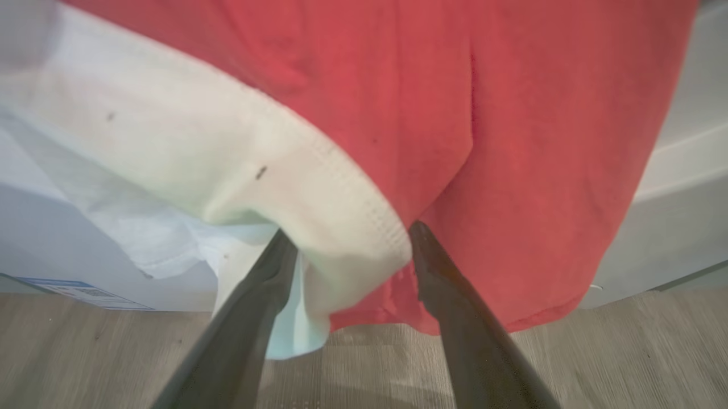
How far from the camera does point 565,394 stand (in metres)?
0.32

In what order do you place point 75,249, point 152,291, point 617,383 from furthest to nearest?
point 617,383 → point 152,291 → point 75,249

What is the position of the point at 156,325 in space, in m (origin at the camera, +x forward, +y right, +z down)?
(0.359, -0.271, 0.170)

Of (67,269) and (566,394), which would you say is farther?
(566,394)

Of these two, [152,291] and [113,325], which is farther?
[113,325]

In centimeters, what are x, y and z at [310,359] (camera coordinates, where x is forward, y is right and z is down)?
(34.9, -6.5, 20.6)

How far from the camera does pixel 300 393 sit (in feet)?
1.07

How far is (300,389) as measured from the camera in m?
0.33

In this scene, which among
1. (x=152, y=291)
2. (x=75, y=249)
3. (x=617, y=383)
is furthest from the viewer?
(x=617, y=383)

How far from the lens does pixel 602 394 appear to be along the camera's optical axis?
0.32 m

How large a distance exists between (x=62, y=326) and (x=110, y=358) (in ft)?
0.32

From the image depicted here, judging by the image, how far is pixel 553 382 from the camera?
33.1cm

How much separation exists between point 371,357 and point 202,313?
0.746 feet

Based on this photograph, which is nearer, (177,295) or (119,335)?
(177,295)

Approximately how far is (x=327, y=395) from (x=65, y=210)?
0.32 m

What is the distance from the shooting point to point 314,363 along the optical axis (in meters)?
0.34

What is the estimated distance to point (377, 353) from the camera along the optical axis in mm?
349

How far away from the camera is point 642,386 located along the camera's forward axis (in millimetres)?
328

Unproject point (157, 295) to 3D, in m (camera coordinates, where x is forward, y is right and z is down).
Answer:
(0.278, -0.208, 0.101)

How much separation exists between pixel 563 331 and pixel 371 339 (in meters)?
0.26

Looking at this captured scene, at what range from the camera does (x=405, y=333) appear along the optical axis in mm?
362

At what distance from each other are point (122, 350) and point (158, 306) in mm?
102

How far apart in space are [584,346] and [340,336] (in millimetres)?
320
